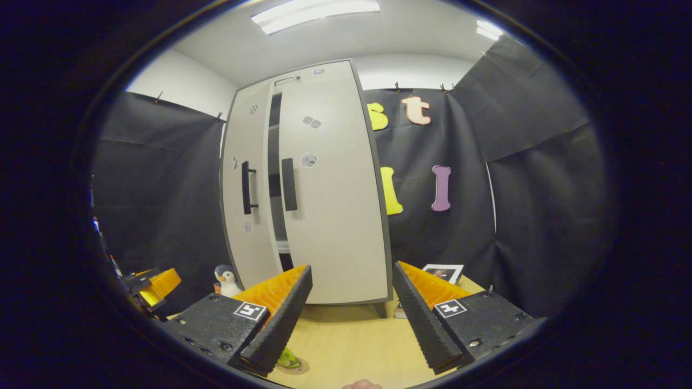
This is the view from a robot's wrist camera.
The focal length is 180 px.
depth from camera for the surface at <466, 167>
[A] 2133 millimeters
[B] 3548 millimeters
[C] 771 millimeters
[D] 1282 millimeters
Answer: C
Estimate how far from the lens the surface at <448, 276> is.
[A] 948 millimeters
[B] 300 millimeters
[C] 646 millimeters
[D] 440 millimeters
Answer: D
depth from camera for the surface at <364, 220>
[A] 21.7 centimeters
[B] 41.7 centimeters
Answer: B
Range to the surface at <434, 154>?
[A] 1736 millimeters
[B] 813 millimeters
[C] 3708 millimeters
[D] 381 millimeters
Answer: B
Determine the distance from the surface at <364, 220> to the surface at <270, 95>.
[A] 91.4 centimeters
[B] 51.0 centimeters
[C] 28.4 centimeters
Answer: B
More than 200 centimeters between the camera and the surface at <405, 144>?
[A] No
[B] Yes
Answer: A
